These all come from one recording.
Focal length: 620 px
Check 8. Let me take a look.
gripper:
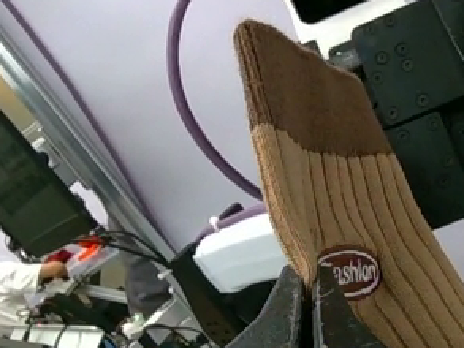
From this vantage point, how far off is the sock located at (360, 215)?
about 6.5 inches

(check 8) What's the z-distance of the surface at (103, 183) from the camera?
about 32.9 inches

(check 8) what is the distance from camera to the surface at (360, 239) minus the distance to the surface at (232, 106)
about -25.3 inches

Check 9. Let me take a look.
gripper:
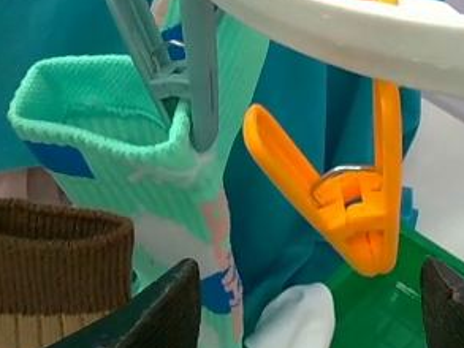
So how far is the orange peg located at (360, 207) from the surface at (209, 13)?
about 2.9 inches

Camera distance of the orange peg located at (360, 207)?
about 5.6 inches

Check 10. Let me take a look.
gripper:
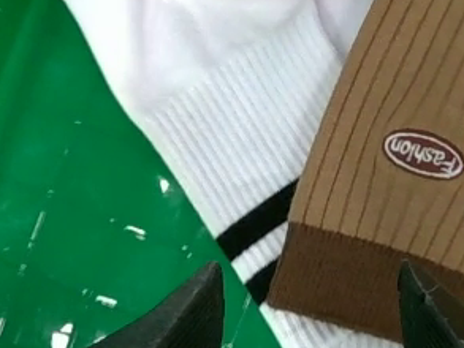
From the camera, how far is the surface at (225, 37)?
about 8.3 inches

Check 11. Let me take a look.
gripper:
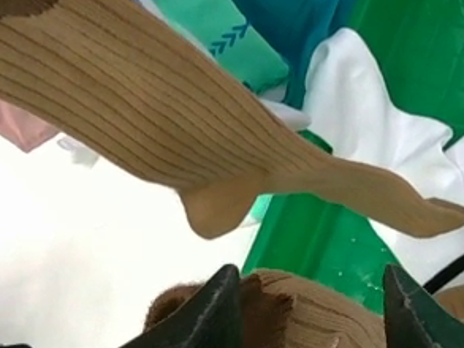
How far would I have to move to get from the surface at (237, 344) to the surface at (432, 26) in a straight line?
about 16.3 inches

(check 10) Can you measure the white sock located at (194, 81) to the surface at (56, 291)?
about 3.5 inches

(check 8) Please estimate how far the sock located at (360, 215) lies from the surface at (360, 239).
about 0.3 inches

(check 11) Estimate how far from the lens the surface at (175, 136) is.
about 9.3 inches

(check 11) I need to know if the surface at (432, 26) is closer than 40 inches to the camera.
yes

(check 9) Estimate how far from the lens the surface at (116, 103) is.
about 9.1 inches

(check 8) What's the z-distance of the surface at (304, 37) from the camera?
about 12.2 inches

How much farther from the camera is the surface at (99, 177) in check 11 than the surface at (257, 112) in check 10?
15.5 inches

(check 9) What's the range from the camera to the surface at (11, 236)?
about 6.5 inches

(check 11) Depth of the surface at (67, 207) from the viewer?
about 24.0 inches

